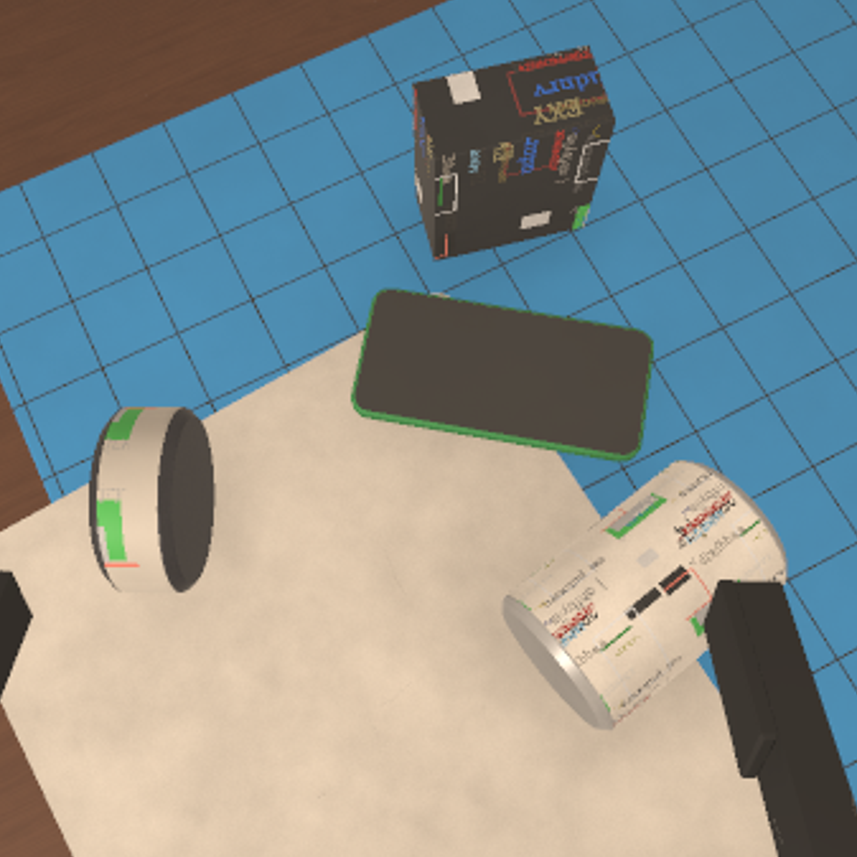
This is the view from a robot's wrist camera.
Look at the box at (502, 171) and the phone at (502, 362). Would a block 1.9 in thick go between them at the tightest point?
No.
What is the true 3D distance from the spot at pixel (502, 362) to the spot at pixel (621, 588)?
Roughly 5.9 in.
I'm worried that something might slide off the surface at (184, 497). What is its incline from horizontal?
Roughly 90 degrees.
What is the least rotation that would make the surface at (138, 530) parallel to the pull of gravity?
Roughly 58 degrees.
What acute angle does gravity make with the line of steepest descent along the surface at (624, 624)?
Roughly 83 degrees.
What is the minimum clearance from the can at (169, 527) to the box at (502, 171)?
Roughly 6.0 in.
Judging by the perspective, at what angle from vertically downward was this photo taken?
Roughly 18 degrees.
